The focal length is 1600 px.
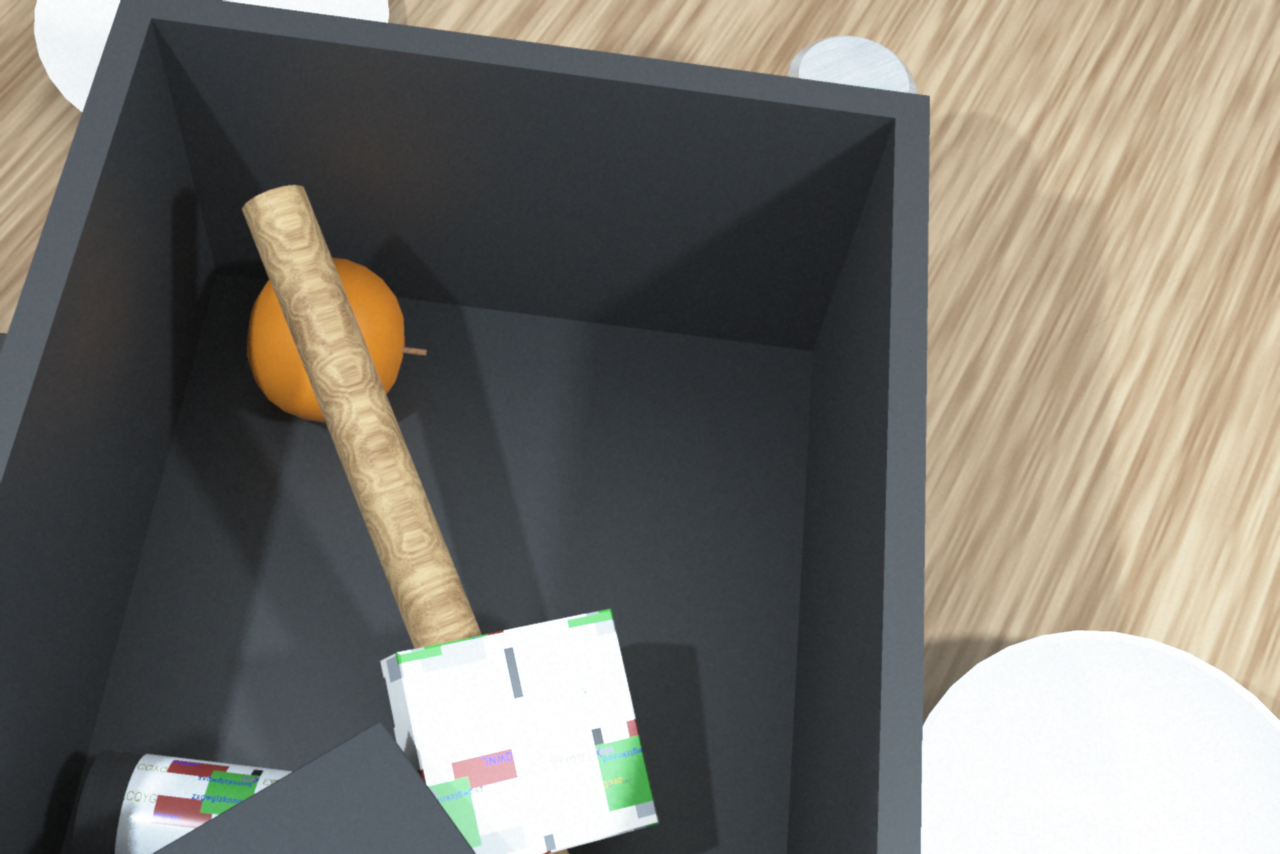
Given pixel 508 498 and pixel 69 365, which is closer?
pixel 69 365

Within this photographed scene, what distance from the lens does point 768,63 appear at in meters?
0.821

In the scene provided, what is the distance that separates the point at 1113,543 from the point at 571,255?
27.0 centimetres

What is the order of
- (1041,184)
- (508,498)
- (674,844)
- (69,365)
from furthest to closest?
(1041,184) > (508,498) > (674,844) > (69,365)

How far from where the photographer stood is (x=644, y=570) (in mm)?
678

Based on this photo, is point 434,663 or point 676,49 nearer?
point 434,663

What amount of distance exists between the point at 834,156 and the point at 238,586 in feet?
0.973

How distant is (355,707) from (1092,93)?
0.489 meters

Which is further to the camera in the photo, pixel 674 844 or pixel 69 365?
pixel 674 844

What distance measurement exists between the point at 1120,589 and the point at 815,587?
15.1 cm

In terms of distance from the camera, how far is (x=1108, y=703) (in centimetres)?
63.7

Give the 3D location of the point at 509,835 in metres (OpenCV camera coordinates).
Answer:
(-0.045, 0.141, 0.554)

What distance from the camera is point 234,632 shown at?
25.56 inches

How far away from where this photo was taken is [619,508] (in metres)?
0.691

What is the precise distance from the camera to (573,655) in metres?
0.578

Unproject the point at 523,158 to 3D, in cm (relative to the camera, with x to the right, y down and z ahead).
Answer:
(-4.6, -10.6, 63.3)

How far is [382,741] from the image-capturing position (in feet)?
1.752

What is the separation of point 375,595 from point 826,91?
0.893 ft

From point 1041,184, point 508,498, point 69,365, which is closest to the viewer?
point 69,365

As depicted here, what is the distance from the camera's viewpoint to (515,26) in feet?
2.684

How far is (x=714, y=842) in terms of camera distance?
2.054ft

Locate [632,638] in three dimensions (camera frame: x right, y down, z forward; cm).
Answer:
(-0.3, 8.7, 66.3)

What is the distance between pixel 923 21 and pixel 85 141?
0.463 metres
